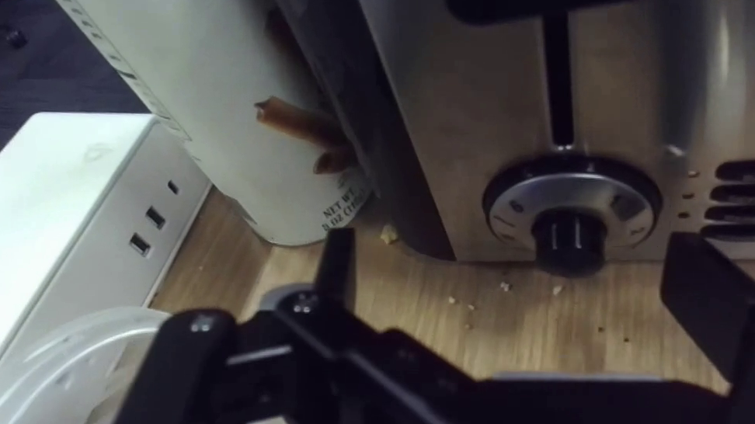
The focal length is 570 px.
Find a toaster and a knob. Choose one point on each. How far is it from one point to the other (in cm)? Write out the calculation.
Toaster: at (618, 77), depth ≈ 13.4 cm
Knob: at (571, 244), depth ≈ 16.1 cm
Offset in the image plane ≈ 4.2 cm
Depth offset = 16.1 − 13.4 = 2.7 cm
Distance = √(offset in the image plane² + depth offset²) = √(4.2² + 2.7²) = 5.0 cm
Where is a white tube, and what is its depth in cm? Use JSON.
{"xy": [199, 69], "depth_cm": 17.2}
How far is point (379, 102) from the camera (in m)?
0.157
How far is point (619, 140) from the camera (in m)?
0.150
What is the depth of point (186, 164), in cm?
26.3
